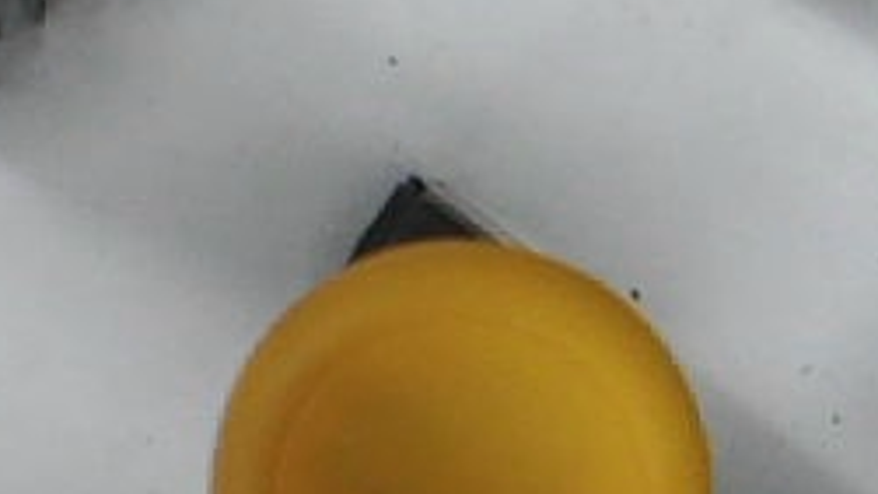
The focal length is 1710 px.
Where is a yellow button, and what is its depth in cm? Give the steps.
Location: (459, 453)
Edge pixels: (215, 488), (708, 488)
Size in pixels = 708 − 215 = 493 px
True size ≈ 3.7 cm
Distance = focal length × true size / size in pixels = 1710 × 3.7 / 493 = 12.8 cm
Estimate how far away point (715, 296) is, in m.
0.20
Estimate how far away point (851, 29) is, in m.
0.20
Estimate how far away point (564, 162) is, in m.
0.20
